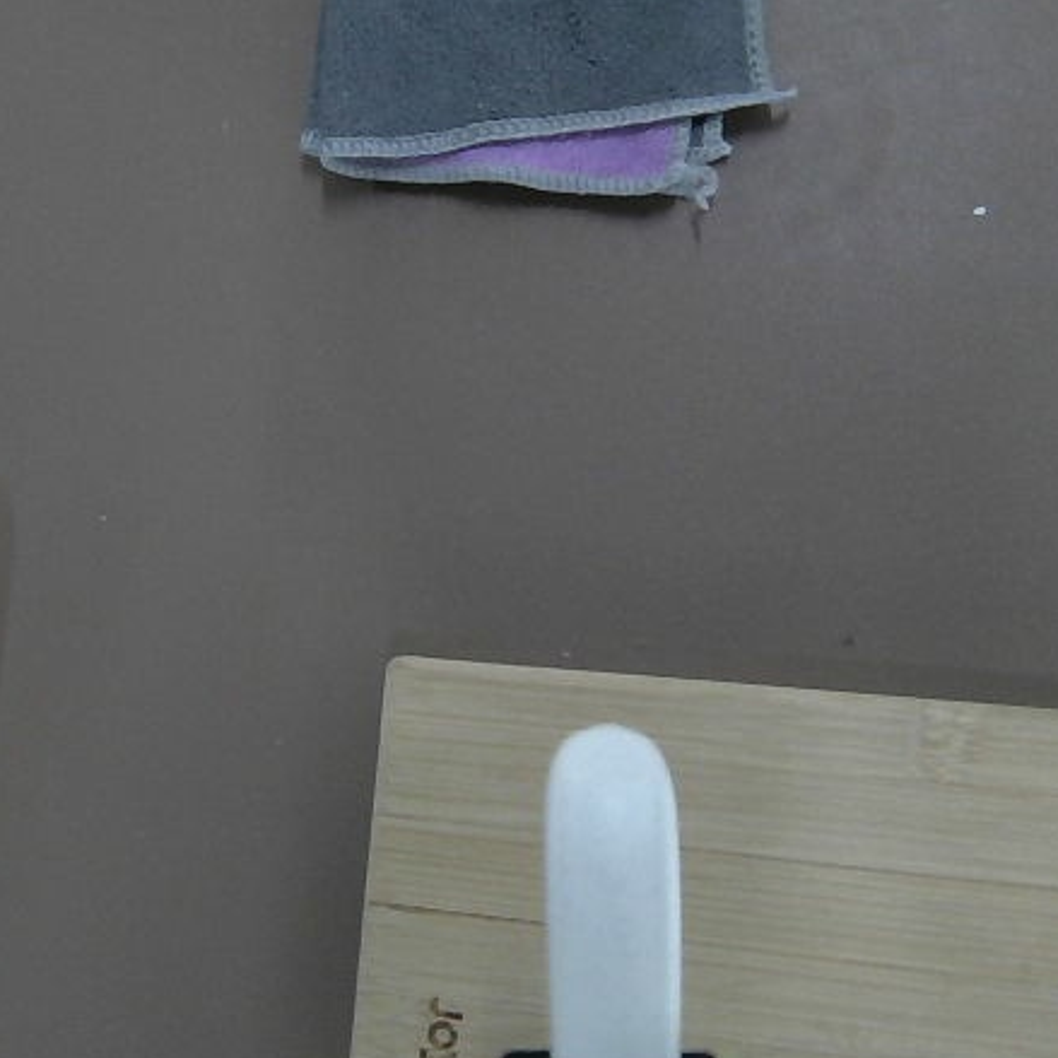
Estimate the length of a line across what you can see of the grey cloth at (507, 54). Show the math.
Actual size ≈ 12.9 cm
Endpoints: (319, 54), (765, 54)
Apparent size = 765 - 319 = 446 px
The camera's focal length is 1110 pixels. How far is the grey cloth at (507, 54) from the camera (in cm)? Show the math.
Distance from the camera = focal length · actual size / apparent size = 1110 · 12.9 / 446 = 32.1 cm
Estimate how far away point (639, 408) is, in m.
0.313
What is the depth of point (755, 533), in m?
0.304
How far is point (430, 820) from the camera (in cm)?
29.1
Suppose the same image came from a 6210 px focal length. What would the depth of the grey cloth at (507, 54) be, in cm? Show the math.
Distance from the camera = focal length · actual size / apparent size = 6210 · 12.9 / 446 = 179.6 cm
